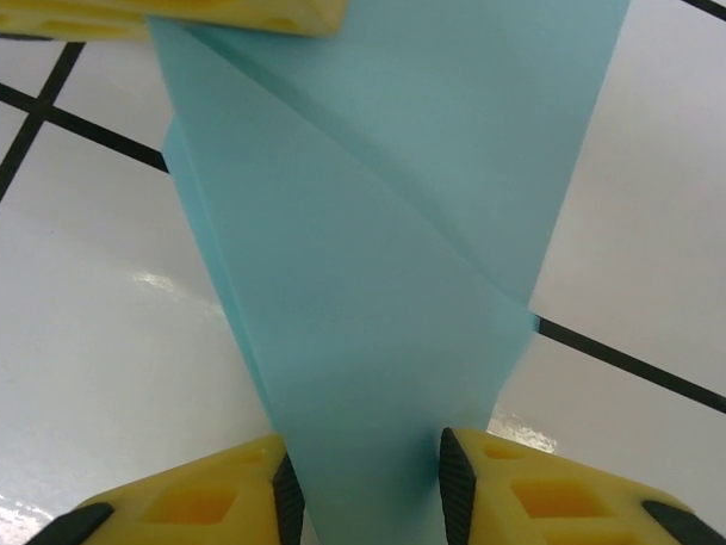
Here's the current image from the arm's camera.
1. What is the depth value of the spot at (402, 379)? Answer in inches. Leave out the unit.
4.2
2. What is the depth value of the spot at (124, 372)? Answer in inches. Leave out the unit.
4.1
3. What is the depth value of the spot at (115, 130)? Answer in inches. Leave out the unit.
4.3
4. What is the depth value of the spot at (454, 422)? Answer in inches. Leave out the unit.
4.2
5. What is the depth value of the spot at (99, 444)? Answer in inches. Leave out the unit.
4.0
6. What is the depth value of the spot at (234, 180)? Answer in inches. Leave out the unit.
4.3
7. Depth of the spot at (345, 112) from the viewer? Answer in inches. Leave out the unit.
4.5
8. Estimate, in the real 3D scene, the distance from the spot at (115, 130) to the spot at (234, 180). Answer in inches. Leave out the unit.
1.2
